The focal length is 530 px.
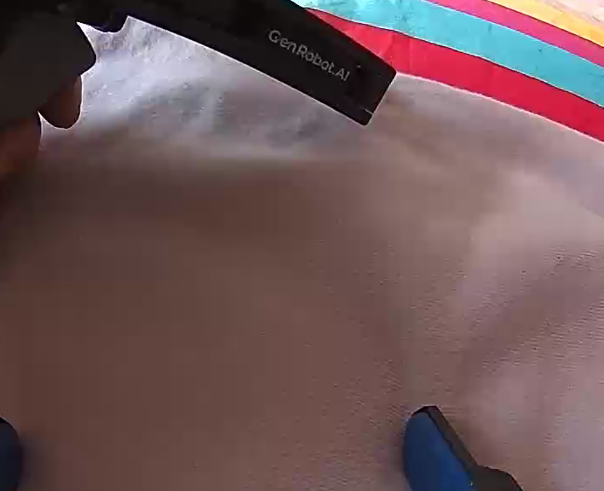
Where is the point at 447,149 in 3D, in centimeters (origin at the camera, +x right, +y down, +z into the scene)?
(5.4, -3.5, 18.7)

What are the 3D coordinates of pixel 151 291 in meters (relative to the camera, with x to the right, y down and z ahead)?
(-0.040, 0.012, 0.135)

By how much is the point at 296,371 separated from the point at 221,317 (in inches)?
0.94

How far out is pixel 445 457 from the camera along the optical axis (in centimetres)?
9.5

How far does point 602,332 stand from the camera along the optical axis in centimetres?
13.3

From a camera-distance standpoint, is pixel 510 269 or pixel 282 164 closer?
pixel 510 269

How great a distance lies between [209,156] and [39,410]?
0.10m

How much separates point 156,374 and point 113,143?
0.09 metres

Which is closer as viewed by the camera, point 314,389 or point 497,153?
point 314,389

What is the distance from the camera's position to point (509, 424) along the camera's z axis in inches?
4.62

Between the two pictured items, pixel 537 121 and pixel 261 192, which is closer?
pixel 261 192

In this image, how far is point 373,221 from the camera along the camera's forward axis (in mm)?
155

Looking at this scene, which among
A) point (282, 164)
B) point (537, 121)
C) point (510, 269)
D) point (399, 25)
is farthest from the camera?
point (399, 25)

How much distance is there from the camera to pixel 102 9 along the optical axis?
0.363ft

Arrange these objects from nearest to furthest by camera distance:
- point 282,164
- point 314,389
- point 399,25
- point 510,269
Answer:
point 314,389 → point 510,269 → point 282,164 → point 399,25

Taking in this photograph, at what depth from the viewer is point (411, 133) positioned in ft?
0.63

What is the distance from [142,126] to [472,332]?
13.2cm

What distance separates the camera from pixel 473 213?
6.32 inches

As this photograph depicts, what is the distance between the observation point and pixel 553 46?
1.025 ft

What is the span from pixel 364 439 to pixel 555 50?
304 mm

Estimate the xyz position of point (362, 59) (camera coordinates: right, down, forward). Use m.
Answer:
(0.020, -0.057, 0.154)

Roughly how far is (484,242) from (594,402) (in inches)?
2.21

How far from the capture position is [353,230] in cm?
15.2
